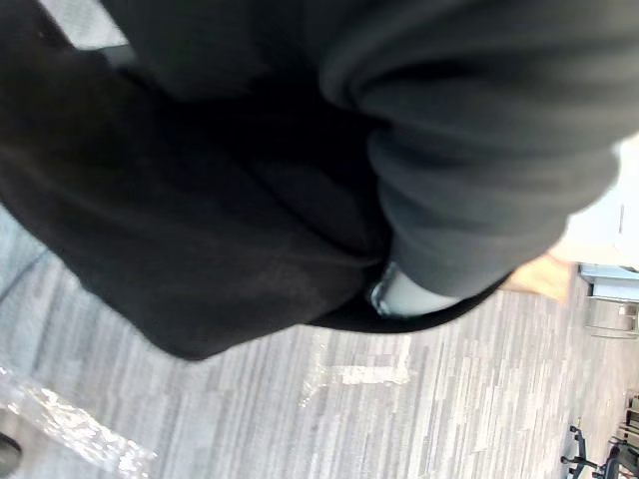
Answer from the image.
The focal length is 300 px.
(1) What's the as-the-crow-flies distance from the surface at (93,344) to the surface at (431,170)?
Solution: 0.732 meters
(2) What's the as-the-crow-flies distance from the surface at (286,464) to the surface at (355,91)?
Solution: 0.987 meters
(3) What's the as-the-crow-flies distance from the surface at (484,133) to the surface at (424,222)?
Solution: 0.031 meters
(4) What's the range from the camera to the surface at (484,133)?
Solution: 0.062 meters
